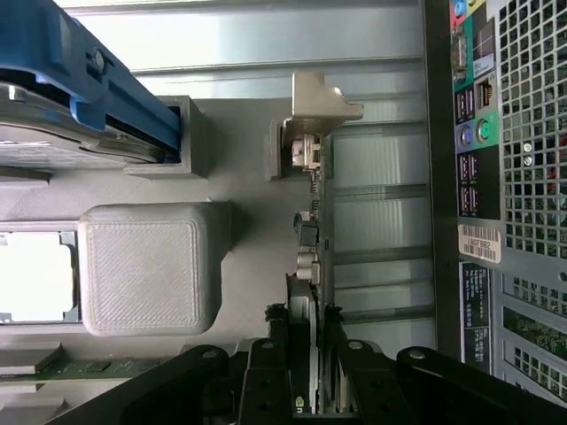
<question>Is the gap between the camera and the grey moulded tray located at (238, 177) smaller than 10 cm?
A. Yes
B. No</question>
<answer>B</answer>
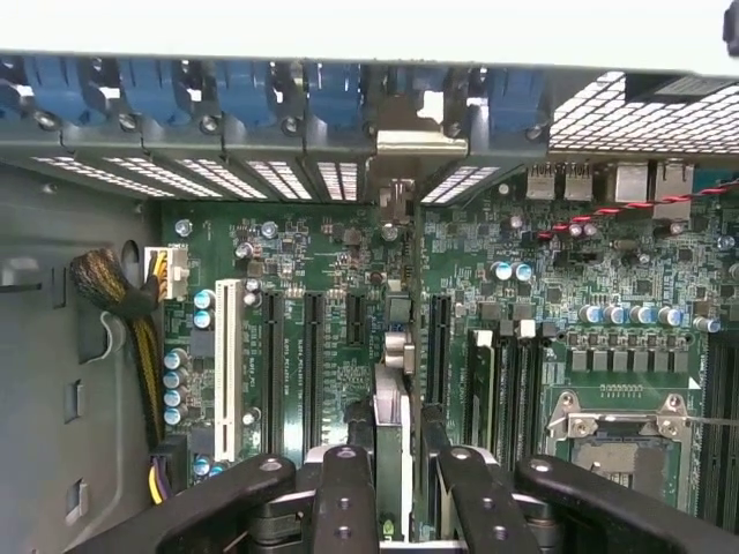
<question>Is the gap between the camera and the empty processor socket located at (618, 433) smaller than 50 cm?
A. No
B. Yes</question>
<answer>B</answer>
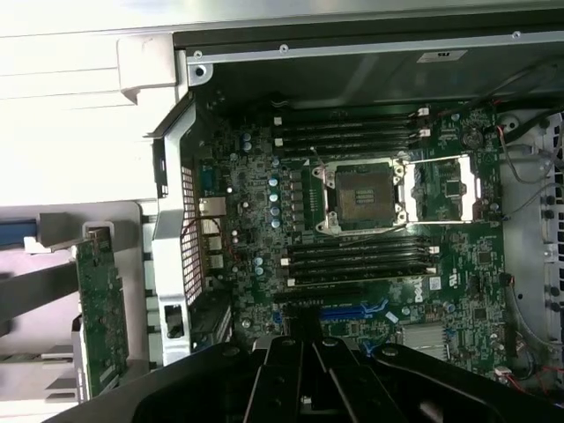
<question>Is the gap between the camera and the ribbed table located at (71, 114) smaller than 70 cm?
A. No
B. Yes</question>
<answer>B</answer>
